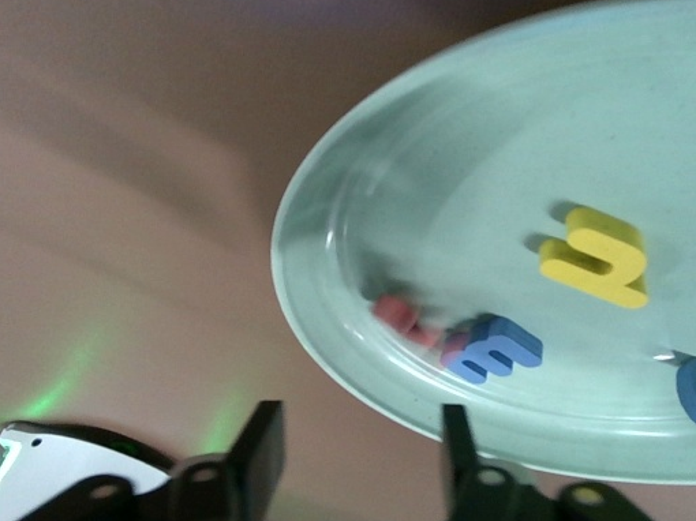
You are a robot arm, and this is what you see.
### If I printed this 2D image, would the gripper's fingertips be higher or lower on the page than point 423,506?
Higher.

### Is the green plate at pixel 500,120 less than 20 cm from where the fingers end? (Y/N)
Y.

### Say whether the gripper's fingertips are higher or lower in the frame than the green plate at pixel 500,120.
Lower.

